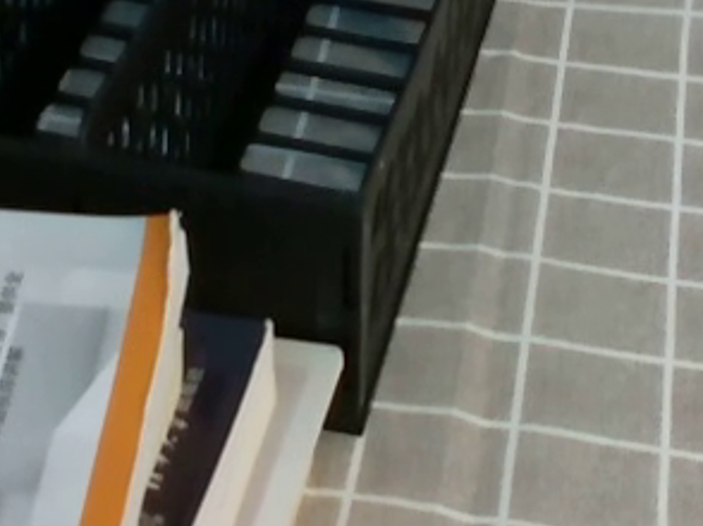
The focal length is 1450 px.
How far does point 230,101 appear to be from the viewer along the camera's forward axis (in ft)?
1.75

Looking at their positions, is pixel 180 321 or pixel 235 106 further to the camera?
pixel 235 106

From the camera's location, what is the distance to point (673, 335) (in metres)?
0.49

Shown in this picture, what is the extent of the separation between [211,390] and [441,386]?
0.462ft

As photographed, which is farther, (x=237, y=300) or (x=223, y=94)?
(x=223, y=94)

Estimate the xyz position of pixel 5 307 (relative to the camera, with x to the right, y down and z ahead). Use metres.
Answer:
(-0.075, 0.010, 0.314)

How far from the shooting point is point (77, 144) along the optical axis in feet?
1.32

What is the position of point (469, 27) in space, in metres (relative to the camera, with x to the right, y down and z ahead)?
(0.043, -0.086, 0.544)

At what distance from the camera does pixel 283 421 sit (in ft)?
1.31

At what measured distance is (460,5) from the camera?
0.50 meters

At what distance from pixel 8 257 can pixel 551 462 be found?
199 mm

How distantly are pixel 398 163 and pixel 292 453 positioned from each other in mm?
96

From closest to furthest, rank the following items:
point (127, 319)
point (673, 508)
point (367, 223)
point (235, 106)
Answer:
point (127, 319) < point (367, 223) < point (673, 508) < point (235, 106)

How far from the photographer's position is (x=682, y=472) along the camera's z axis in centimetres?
45.2

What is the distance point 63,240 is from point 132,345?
3.4 centimetres

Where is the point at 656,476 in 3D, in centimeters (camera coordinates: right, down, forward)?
(9.5, 6.7, 45.0)

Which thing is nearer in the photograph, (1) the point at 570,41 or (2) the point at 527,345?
(2) the point at 527,345

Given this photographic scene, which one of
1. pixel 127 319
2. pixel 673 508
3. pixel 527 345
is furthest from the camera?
pixel 527 345

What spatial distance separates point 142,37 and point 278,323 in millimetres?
95

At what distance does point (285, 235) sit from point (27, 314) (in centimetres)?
9.8

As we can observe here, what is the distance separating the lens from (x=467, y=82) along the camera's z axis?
1.878ft

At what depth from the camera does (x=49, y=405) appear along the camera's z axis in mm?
298

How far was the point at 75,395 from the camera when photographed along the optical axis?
300 mm
